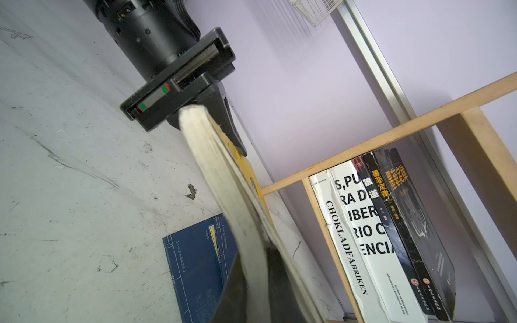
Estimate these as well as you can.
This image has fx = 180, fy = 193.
The lateral correction needed for the black book at (x=433, y=266) is to the right.
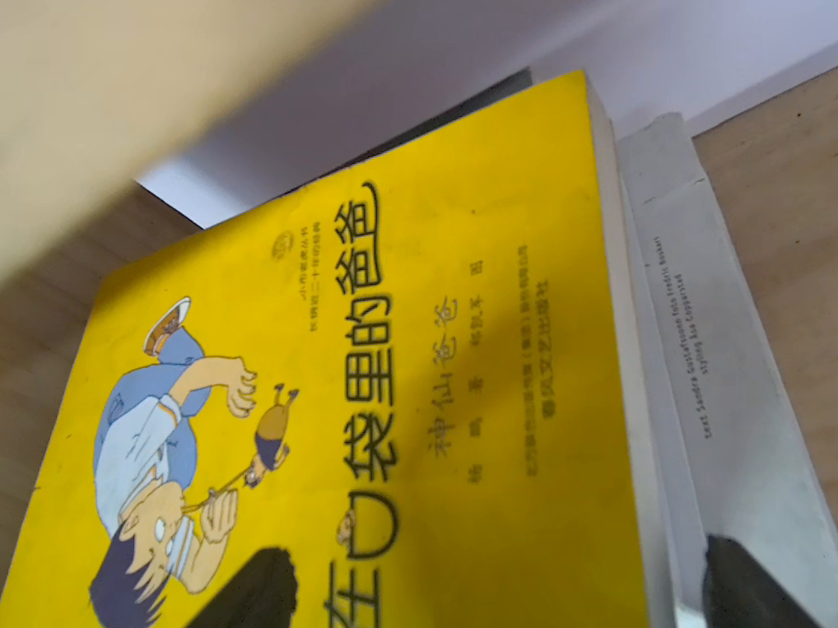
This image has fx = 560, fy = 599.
The lateral correction needed for the yellow book is to the left.
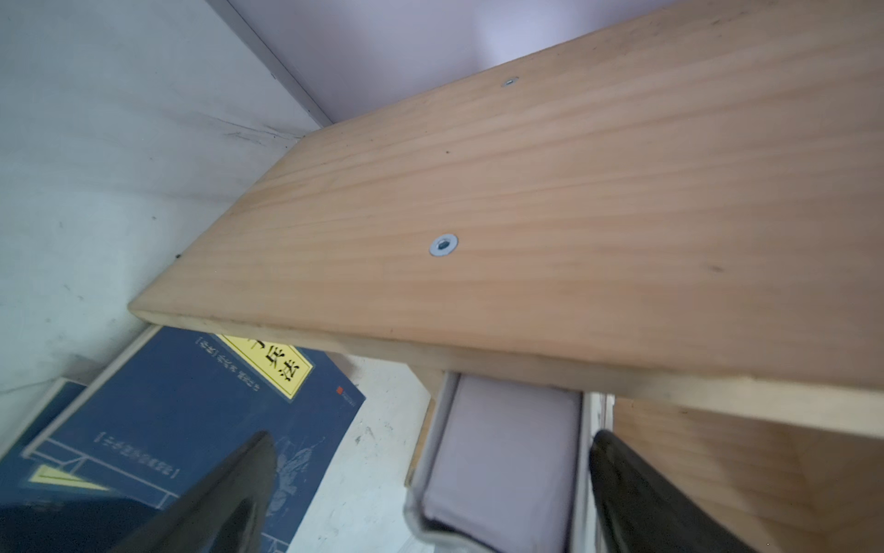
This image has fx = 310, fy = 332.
The lateral correction needed for the navy book at (x=191, y=390) is to the left.
